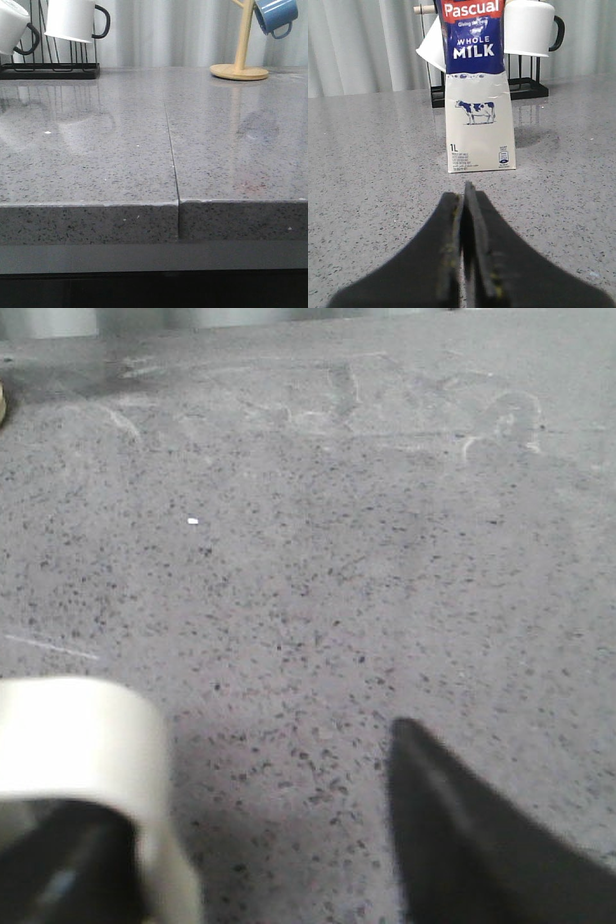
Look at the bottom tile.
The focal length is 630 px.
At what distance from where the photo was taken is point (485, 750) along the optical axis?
0.183 m

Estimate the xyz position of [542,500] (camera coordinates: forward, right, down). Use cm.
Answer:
(28.5, 10.2, -5.1)

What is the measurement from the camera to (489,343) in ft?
1.432

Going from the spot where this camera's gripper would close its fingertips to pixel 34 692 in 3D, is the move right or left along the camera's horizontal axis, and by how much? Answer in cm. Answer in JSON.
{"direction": "left", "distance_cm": 3.3}

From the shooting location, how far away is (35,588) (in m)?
0.227

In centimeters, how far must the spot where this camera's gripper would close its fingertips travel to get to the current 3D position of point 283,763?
5.9

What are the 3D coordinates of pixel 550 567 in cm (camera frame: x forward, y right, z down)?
(24.8, 9.1, -1.8)

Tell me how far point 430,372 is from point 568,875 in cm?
37.3

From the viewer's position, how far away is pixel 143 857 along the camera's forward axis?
77 millimetres

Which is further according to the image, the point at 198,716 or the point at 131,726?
the point at 198,716

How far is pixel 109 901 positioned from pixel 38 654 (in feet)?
0.507

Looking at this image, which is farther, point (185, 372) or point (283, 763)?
point (185, 372)

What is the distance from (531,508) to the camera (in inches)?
10.99

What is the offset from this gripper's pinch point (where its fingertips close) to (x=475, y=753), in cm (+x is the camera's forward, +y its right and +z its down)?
(6.4, 5.1, 0.9)

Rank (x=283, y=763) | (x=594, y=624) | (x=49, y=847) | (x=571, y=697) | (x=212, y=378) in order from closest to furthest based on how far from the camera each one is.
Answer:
(x=49, y=847)
(x=283, y=763)
(x=571, y=697)
(x=594, y=624)
(x=212, y=378)

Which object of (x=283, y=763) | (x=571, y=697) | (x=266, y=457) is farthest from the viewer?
(x=266, y=457)

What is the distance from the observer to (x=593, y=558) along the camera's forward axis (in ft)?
0.830

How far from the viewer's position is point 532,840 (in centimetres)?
7.6

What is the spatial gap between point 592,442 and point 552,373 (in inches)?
3.59

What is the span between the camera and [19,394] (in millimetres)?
354

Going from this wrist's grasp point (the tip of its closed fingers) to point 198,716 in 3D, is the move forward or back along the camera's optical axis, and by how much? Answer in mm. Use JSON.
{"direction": "forward", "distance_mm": 69}

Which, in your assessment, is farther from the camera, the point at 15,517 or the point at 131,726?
the point at 15,517

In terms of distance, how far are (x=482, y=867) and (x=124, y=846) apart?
0.042m

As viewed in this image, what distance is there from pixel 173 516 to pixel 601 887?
22.7 centimetres

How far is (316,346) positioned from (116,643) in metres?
0.297

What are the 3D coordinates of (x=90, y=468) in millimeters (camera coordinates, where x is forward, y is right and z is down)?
(293, -103, -70)

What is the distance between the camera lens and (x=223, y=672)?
0.200m
